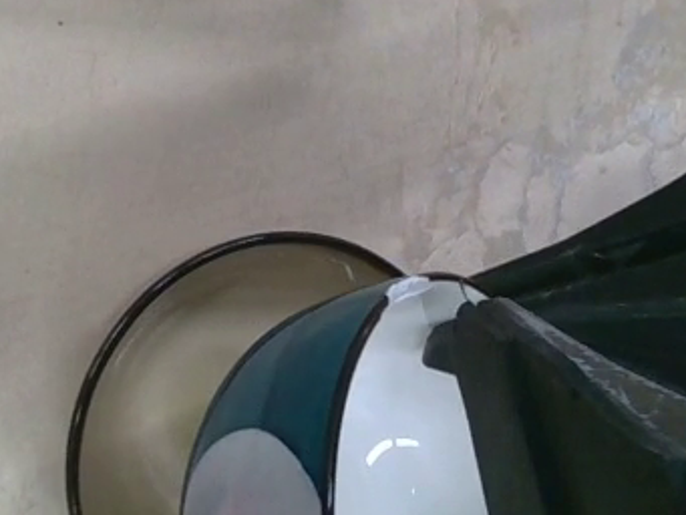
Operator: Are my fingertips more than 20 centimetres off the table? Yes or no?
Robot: No
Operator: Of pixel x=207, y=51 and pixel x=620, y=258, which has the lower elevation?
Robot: pixel x=207, y=51
